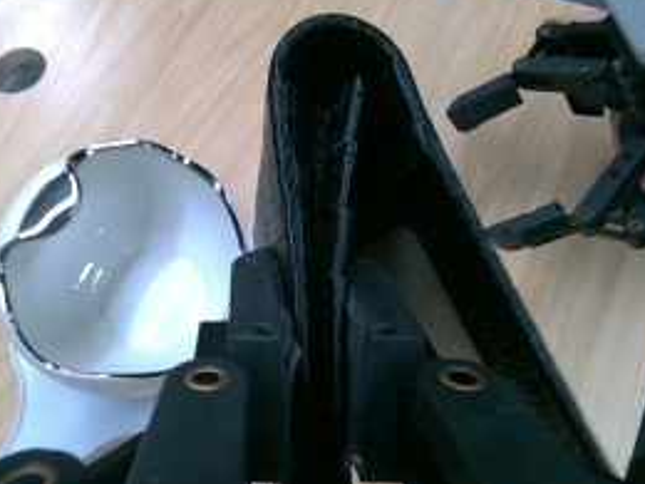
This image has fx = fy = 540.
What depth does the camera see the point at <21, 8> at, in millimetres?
Around 458 mm.

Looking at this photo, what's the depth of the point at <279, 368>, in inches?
Around 3 in.

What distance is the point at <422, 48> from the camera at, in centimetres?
Around 45 cm.

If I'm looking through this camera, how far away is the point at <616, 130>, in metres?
Around 0.32 m.

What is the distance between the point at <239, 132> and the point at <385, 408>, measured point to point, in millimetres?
Around 349 mm.

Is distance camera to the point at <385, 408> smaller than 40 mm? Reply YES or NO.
NO.

